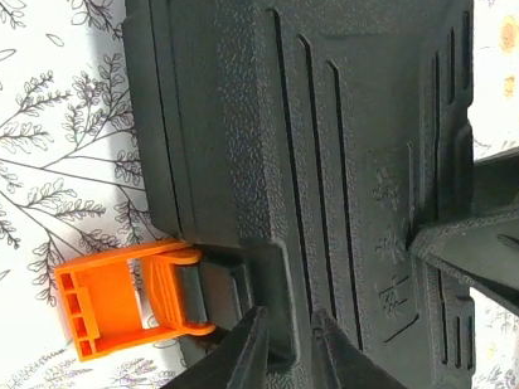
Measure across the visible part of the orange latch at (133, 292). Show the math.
Real span ~ 3.5 cm
Edges: (124, 248), (144, 342)
Apparent span = sqrt((144 - 124)**2 + (342 - 248)**2) = 96 px
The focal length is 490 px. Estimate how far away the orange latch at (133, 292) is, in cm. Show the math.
Distance from the camera = focal length * real span / apparent span = 490 * 3.5 / 96 = 17.9 cm
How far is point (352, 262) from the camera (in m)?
0.181
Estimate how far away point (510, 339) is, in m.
0.465
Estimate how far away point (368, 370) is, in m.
0.095
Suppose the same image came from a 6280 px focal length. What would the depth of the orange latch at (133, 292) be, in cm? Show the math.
Distance from the camera = focal length * real span / apparent span = 6280 * 3.5 / 96 = 229.0 cm
